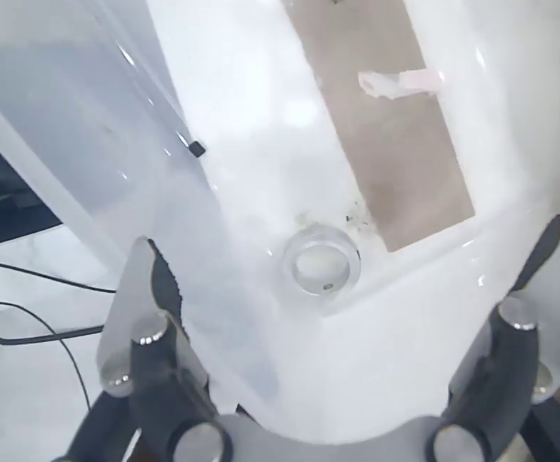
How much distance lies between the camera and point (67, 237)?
666mm

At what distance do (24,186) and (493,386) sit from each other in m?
0.85

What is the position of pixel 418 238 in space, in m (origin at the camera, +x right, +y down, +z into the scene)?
(0.091, 0.005, 0.216)

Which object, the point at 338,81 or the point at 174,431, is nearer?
the point at 174,431

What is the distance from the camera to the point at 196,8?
0.584 ft

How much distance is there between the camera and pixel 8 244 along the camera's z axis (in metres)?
0.66

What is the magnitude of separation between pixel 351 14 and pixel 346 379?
0.25m

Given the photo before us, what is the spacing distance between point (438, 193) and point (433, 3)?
106 millimetres

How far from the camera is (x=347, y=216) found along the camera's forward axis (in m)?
0.21

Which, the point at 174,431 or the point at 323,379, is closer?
the point at 174,431

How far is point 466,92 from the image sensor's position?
0.588 ft

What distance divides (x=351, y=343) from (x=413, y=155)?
14.5 centimetres

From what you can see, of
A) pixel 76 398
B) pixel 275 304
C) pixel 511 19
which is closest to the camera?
pixel 511 19

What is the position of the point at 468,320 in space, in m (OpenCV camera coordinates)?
(0.140, 0.068, 0.239)

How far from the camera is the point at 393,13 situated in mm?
168

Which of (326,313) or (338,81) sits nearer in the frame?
(338,81)

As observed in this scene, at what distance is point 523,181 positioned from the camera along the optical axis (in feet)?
0.64

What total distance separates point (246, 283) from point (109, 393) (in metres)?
0.15

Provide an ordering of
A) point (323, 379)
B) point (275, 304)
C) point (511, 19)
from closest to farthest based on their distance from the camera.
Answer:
point (511, 19)
point (275, 304)
point (323, 379)

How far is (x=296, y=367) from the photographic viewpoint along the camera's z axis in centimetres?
26.4

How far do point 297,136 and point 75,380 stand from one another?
129.3 centimetres

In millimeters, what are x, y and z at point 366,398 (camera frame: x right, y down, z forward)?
(70, 137, 273)

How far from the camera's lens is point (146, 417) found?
0.238 ft
